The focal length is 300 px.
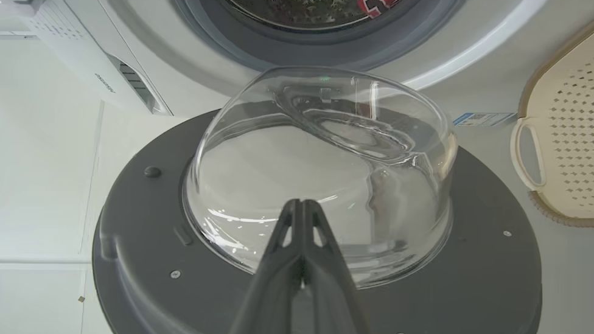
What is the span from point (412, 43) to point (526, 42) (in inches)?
4.95

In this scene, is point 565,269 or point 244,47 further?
point 565,269

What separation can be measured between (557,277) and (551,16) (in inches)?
17.30

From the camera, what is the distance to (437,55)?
15.75 inches

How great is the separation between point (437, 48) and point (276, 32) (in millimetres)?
209

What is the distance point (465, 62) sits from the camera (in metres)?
0.40

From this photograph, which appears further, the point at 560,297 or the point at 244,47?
the point at 560,297

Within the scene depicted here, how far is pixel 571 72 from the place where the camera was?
15.35 inches

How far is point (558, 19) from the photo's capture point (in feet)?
1.05

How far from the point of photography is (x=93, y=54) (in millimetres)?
384

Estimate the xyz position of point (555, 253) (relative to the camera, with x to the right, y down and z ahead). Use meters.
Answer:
(0.461, 0.152, 0.509)

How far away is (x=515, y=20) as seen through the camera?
33.2 cm

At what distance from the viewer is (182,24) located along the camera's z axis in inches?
12.64

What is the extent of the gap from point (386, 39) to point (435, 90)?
0.338ft

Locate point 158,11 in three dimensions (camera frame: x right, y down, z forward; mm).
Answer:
(-137, -153, 309)

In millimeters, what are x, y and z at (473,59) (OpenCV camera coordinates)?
(220, -133, 390)

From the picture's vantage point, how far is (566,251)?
0.49 m

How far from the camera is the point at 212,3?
327 millimetres

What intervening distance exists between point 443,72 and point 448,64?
1.2cm

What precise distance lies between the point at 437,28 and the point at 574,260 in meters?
0.45
